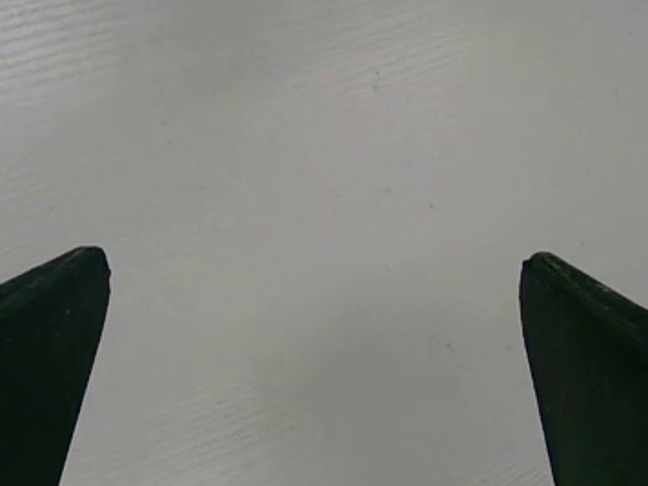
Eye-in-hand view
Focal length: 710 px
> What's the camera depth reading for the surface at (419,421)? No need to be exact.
Close to 38 cm.
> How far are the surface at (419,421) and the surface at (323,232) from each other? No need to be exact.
It comes to 11 cm.
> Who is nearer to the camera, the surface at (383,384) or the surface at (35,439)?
Going with the surface at (35,439).
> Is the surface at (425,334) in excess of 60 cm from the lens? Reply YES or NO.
NO
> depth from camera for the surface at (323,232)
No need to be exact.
About 36 cm.
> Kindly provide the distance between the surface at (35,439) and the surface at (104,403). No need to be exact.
Close to 23 cm.
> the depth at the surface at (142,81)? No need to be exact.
33 cm.
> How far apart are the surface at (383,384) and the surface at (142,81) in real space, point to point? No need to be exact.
I'd say 19 cm.
